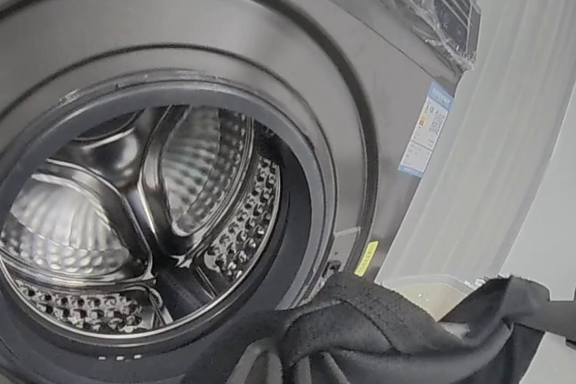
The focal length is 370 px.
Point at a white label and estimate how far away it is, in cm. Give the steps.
Pixel: (436, 107)
Edges: (410, 173), (444, 89)
Size in the image = sqrt((444 - 410)^2 + (173 - 89)^2) = 91 px
Physical size ≈ 11.6 cm
Depth = focal length * physical size / size in the image = 370 * 11.6 / 91 = 47.2 cm
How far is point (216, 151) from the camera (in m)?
0.64
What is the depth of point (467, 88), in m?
1.24
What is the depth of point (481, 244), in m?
1.79
